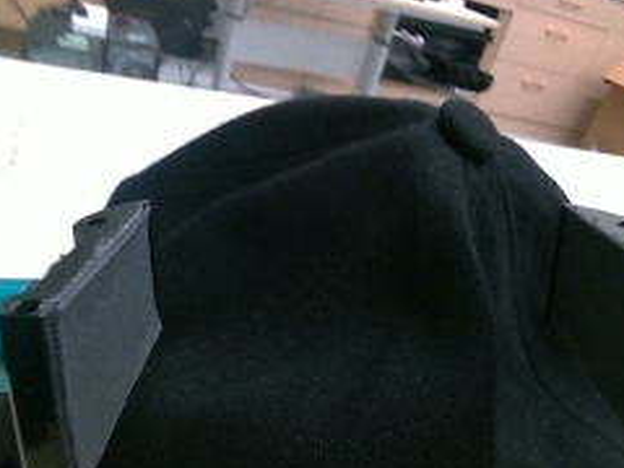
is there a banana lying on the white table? no, there's no banana on the table.
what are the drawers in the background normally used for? storing things
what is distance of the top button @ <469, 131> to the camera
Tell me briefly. Maybe 0.12 meters.
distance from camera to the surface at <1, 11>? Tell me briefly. 2.08 meters, roughly.
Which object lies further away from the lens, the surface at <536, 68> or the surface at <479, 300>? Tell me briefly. That would be the surface at <536, 68>.
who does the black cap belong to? can't tell from the photo
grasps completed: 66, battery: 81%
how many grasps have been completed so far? 66 grasps
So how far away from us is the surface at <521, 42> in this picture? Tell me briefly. Roughly 2.94 meters.
